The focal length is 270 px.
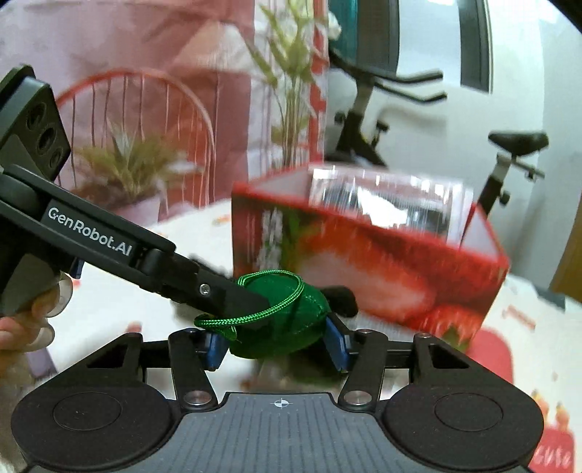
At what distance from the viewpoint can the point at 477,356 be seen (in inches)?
9.79

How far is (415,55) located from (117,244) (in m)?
1.645

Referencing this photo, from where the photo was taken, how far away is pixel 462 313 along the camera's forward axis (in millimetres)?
218

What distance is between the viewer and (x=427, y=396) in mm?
51

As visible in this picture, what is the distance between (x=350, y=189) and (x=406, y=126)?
0.932 m

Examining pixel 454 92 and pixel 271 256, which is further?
pixel 454 92

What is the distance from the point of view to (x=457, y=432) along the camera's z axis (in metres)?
0.038

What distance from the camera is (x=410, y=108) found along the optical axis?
1.024 meters

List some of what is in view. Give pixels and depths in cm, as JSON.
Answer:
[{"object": "red box", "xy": [367, 266], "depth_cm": 25.9}, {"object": "white table cover", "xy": [120, 306], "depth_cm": 30.6}]

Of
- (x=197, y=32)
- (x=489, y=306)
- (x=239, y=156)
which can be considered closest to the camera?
(x=489, y=306)

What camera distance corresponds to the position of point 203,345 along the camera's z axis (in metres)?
0.092

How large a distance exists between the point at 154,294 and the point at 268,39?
68.6cm

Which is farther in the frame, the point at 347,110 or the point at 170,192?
the point at 347,110

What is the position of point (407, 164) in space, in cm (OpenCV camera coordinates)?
(61.4, -41.9, 113.6)

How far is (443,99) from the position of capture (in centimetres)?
89.3

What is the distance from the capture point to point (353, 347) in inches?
3.61

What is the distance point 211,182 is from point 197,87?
0.231m

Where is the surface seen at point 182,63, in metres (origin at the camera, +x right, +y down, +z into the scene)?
(-0.190, -0.379, 0.420)
